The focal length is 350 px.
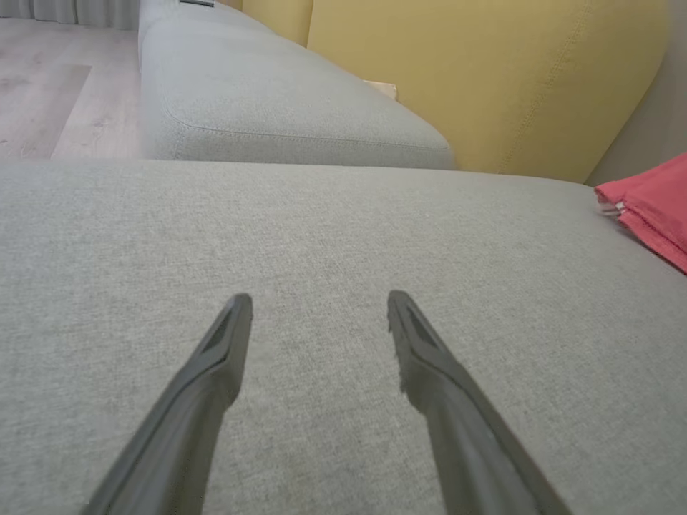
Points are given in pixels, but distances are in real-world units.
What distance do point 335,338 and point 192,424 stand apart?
0.333 feet

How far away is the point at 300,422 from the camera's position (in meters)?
0.126

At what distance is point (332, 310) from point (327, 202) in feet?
0.398

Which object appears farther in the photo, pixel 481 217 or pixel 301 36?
pixel 301 36

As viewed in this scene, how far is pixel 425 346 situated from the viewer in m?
0.082

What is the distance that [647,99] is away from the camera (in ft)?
2.390

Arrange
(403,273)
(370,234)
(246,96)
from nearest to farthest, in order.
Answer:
(403,273) → (370,234) → (246,96)

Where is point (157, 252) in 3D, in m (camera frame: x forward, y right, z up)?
(0.179, -0.099, 0.003)

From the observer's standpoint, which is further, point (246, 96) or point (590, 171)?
point (590, 171)

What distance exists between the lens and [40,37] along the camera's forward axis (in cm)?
203.5

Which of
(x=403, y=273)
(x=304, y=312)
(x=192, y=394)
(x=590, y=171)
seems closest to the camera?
(x=192, y=394)

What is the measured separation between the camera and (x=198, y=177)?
0.891 feet

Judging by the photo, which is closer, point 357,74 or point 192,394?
point 192,394

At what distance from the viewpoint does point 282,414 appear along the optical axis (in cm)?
12.6

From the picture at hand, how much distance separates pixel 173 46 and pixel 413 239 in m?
0.848

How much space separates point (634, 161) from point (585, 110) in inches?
7.88

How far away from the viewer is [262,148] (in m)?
0.513

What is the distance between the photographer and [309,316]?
16.7cm

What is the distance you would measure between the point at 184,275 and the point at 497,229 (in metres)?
0.242

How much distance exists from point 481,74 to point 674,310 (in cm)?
58.9

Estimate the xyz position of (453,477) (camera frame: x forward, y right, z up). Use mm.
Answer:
(64, 21, -41)

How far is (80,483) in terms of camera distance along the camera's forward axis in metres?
0.093

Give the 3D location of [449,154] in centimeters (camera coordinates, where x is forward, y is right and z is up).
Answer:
(71.5, 20.8, 20.3)
